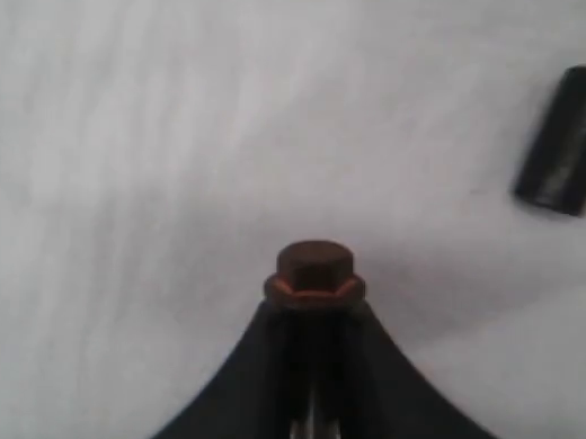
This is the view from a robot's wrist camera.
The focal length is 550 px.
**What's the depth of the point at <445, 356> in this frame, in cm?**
17.0 cm

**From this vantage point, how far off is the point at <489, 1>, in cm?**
15.3 cm

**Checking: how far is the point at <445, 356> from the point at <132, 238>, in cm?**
9.9 cm

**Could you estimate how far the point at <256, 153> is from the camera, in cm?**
15.9 cm

